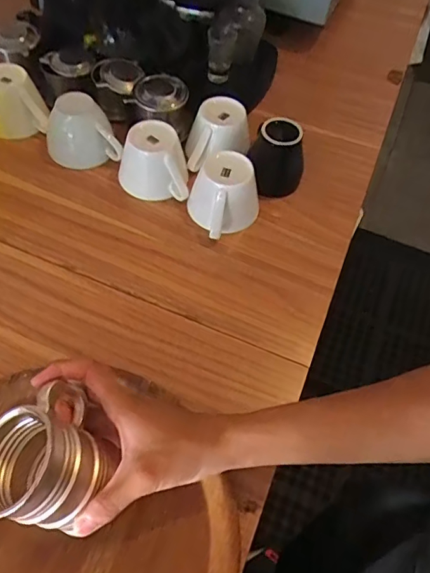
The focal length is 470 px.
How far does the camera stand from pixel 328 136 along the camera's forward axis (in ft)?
2.27

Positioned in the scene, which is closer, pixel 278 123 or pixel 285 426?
pixel 285 426

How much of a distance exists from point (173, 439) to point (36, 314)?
0.24m

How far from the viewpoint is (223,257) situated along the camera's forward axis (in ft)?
1.84

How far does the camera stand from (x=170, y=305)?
521mm

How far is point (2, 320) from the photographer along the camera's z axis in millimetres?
491

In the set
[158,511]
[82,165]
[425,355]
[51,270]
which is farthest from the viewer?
[425,355]

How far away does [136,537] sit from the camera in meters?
0.39

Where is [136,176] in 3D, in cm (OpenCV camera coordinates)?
(-10.1, -14.1, 59.8)

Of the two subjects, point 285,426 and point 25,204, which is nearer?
point 285,426

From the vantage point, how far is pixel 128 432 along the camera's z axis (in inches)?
13.64

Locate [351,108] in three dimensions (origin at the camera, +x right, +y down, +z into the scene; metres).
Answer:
(0.211, -0.275, 0.735)

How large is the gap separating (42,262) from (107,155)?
0.582 feet

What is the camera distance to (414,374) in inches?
15.08

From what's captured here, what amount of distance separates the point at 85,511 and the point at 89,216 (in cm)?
35.7

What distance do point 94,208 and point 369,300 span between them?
4.433 feet

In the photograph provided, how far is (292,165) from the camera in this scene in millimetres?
605

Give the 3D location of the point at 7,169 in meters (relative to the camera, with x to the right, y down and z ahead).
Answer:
(-0.272, -0.154, 0.610)

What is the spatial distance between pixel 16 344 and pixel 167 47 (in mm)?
511

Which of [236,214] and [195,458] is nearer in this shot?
[195,458]

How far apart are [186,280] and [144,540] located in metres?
0.27

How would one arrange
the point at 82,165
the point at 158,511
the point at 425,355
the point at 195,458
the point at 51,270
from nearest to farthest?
the point at 195,458 → the point at 158,511 → the point at 51,270 → the point at 82,165 → the point at 425,355

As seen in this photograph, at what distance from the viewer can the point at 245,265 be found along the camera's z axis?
1.825ft
